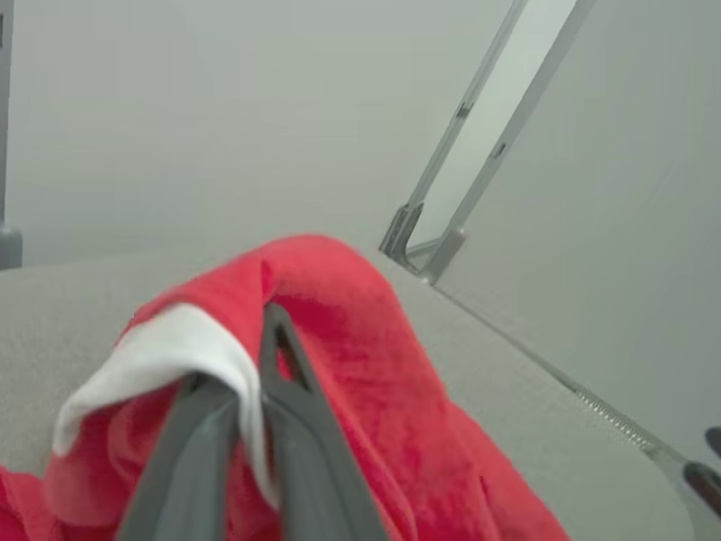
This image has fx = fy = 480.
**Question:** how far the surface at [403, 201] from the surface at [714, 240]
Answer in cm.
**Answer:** about 61.0 cm

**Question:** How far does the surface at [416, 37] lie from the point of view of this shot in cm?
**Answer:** about 92.0 cm

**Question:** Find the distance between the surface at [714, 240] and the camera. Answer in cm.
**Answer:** about 94.6 cm

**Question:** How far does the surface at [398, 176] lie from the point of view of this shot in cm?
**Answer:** about 118.4 cm

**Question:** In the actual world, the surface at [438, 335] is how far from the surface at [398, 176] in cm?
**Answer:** about 72.6 cm

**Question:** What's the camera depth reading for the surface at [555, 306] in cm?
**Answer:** about 113.5 cm

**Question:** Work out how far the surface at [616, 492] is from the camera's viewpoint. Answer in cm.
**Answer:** about 42.2 cm

